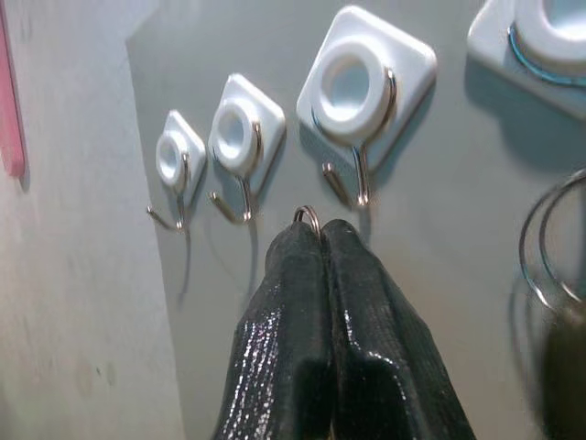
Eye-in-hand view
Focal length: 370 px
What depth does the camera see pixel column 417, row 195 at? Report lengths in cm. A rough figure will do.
Around 11 cm.
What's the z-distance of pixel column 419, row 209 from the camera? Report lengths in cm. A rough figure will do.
Depth: 11 cm.
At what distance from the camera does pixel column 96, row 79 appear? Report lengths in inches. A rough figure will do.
Close to 11 in.
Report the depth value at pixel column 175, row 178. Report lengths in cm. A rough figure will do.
About 20 cm from the camera.
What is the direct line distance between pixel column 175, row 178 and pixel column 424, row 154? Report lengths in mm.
Approximately 137 mm.
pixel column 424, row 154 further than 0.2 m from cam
no
